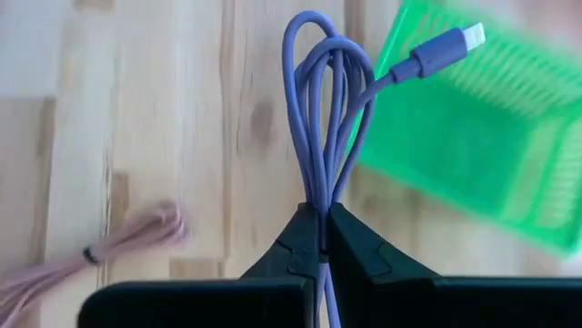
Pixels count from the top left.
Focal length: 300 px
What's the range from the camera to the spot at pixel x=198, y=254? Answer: 0.213 meters
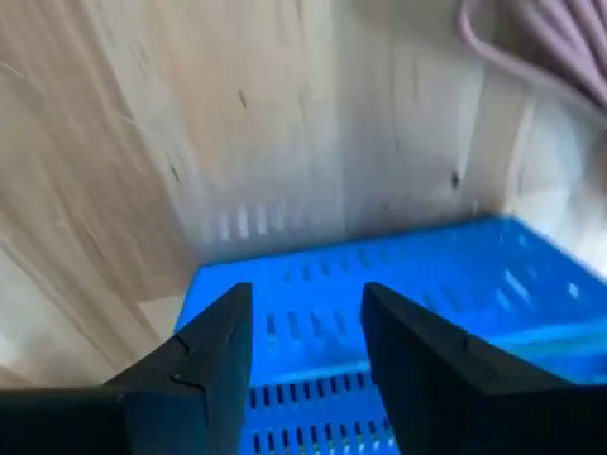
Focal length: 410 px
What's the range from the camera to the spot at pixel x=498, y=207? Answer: 0.171 meters
